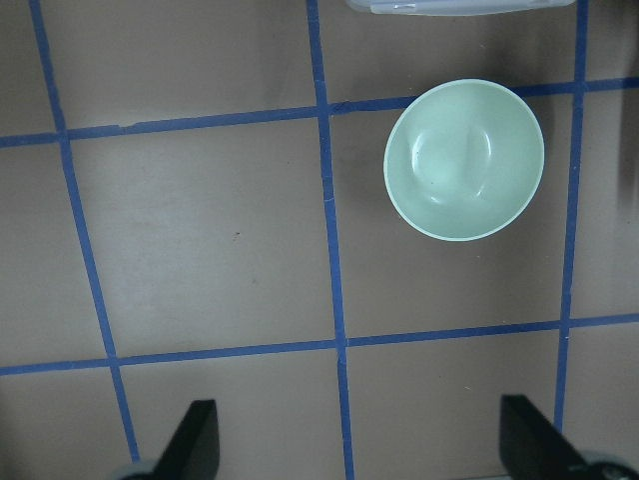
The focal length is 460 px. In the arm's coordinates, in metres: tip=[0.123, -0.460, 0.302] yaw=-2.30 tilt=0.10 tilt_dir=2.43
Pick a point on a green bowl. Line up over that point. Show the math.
Green bowl: pixel (464, 154)
Going straight down, the gripper lands at: (333, 234)
Gap right in the picture ≈ 0.124 m
Gap up in the picture ≈ 0.076 m
Picture right, in the arm's axes = (cos(yaw), sin(yaw)) = (cos(-2.30), sin(-2.30)) = (-0.666, -0.746)
Picture up, in the arm's axes = (-sin(yaw), cos(yaw)) = (0.746, -0.666)
Move = gap right × picture right + gap up × picture up = 0.124 × (-0.666, -0.746) + 0.076 × (0.746, -0.666) = (-0.026, -0.143) m
Goal = tip + move = (0.123, -0.460) + (-0.026, -0.143) = (0.097, -0.603) m
Distance to move = √((-0.026)² + (-0.143)²) = 0.145 m
Lined up to begin with (within 0.02 m)? 0.145 ≥ 0.02, so no
